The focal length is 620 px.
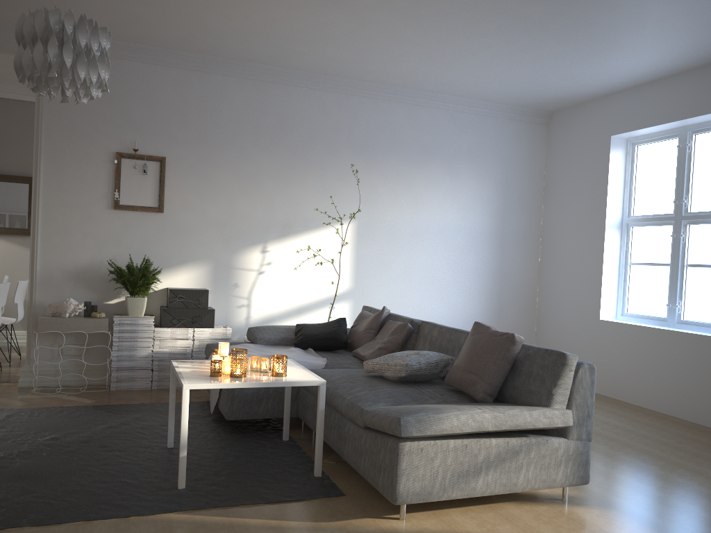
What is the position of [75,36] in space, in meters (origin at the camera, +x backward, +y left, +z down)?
(-2.45, 1.11, -0.95)

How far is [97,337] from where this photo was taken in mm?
5051

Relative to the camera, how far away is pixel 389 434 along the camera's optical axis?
2742 mm

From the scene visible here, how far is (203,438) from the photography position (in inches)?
147

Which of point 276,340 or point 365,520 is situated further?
point 276,340

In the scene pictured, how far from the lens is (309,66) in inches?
210

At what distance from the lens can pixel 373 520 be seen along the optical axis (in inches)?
106

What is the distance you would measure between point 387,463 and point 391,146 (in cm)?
387

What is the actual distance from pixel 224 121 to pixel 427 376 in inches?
121

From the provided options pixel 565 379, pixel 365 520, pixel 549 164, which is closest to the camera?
pixel 365 520

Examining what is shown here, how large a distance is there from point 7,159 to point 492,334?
581 cm

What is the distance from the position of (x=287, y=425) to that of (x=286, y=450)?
220 mm

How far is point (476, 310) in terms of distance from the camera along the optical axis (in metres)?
6.36

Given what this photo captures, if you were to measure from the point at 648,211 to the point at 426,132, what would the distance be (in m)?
2.18

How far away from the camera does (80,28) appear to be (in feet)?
7.87

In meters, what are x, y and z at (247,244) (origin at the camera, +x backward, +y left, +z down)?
(-5.46, 0.96, -0.28)

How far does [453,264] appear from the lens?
6.23 metres

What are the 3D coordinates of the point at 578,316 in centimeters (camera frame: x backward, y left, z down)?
(-603, -218, 40)

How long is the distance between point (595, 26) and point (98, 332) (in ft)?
14.4

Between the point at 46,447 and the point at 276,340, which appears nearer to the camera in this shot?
the point at 46,447

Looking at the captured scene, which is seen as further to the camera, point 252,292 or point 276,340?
point 252,292

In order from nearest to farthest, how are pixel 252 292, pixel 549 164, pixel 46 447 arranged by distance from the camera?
pixel 46 447, pixel 252 292, pixel 549 164

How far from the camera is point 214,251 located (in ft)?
17.6
